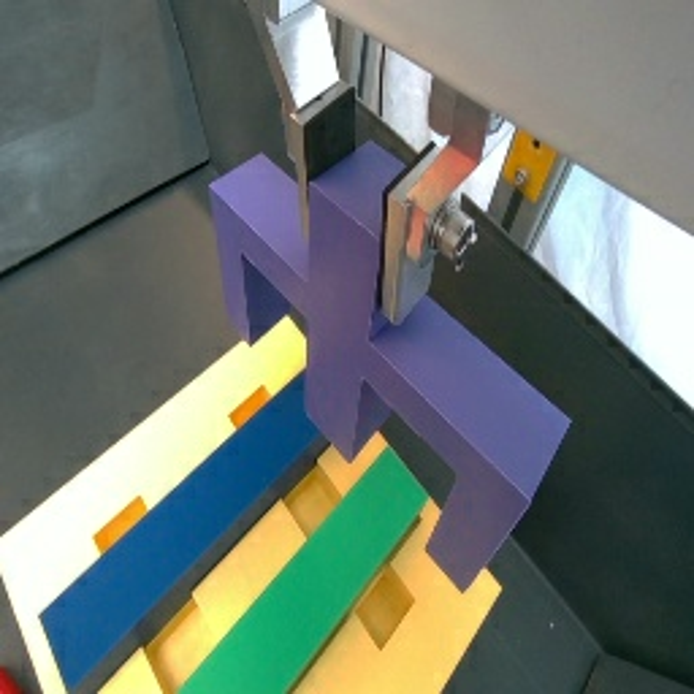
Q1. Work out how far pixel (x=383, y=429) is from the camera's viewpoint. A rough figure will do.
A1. 0.38 meters.

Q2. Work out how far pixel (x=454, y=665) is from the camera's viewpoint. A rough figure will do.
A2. 0.25 meters.

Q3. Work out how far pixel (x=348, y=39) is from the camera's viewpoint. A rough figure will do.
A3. 0.39 meters.

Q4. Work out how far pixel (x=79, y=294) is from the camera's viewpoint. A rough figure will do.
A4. 0.41 meters.

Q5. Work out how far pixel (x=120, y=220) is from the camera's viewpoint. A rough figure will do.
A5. 0.46 meters.

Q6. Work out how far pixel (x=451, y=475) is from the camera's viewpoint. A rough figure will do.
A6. 0.37 meters.

